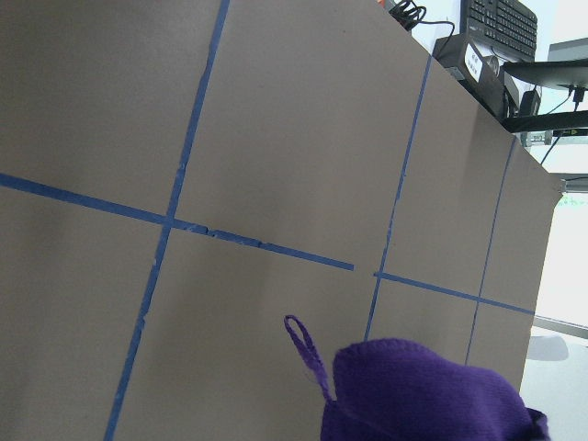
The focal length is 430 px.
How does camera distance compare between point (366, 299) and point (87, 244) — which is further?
point (366, 299)

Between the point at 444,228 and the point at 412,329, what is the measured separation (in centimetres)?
20.9

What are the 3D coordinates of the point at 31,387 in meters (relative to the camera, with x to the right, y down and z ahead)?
(-0.234, 0.146, 0.379)

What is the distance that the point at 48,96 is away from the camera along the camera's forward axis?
36.7cm

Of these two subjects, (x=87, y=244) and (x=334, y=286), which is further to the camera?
(x=334, y=286)

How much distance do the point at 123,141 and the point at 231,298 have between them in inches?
8.63

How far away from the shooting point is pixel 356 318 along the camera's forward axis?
0.687 m

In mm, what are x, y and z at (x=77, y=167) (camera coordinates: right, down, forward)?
(-197, -50, 389)

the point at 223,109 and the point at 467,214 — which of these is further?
the point at 467,214

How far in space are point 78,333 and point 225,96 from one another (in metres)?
0.290

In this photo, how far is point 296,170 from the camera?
0.569 m

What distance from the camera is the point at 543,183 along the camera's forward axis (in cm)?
120.1

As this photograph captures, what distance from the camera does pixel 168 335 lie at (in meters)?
0.465

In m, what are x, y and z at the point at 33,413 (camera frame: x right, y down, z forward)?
(-0.235, 0.172, 0.382)

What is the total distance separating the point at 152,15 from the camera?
1.381ft

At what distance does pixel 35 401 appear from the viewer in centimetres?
38.2

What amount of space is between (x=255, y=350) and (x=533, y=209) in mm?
954

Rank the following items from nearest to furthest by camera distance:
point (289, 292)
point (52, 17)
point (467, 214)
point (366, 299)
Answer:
1. point (52, 17)
2. point (289, 292)
3. point (366, 299)
4. point (467, 214)

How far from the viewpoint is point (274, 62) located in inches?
20.73

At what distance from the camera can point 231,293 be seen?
517 millimetres

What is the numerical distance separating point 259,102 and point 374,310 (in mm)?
396

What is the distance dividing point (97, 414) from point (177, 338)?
4.09 inches

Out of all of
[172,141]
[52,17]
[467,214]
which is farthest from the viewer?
[467,214]
